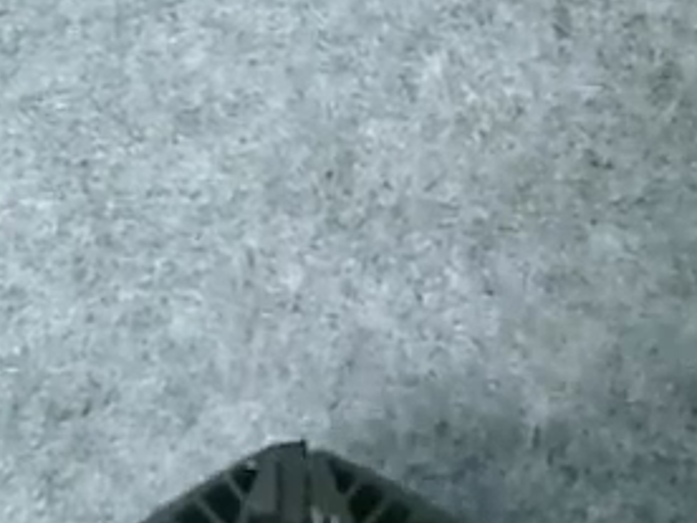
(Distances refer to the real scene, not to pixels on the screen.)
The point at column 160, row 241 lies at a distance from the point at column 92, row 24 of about 4 cm.
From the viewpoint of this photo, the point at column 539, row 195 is 18 cm away.
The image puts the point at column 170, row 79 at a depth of 19 cm.
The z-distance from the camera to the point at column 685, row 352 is 17 cm.
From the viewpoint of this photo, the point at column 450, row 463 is 16 cm away.
